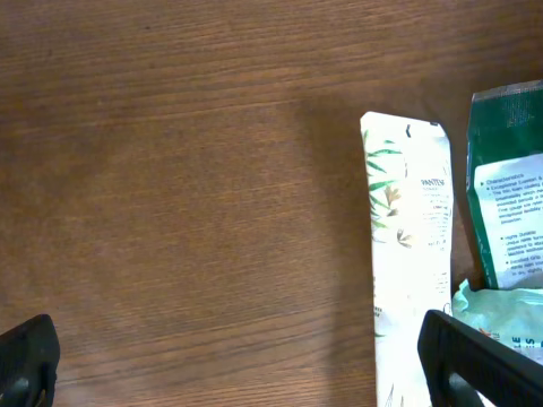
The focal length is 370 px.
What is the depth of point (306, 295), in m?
0.235
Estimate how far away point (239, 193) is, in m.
0.238
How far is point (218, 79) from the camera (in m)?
0.242
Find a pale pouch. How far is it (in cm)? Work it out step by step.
Location: (404, 141)
Opposite edges: (372, 260), (449, 256)
Apparent size = sqrt((449 - 372)**2 + (260 - 256)**2) = 77 px
Physical size ~ 4.3 cm
Depth = focal length * physical size / apparent size = 370 * 4.3 / 77 = 20.7 cm
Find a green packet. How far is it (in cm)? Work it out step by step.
Location: (535, 122)
Opposite edges: (534, 81), (534, 287)
Apparent size = 287 - 81 = 206 px
Physical size ~ 12.7 cm
Depth = focal length * physical size / apparent size = 370 * 12.7 / 206 = 22.8 cm
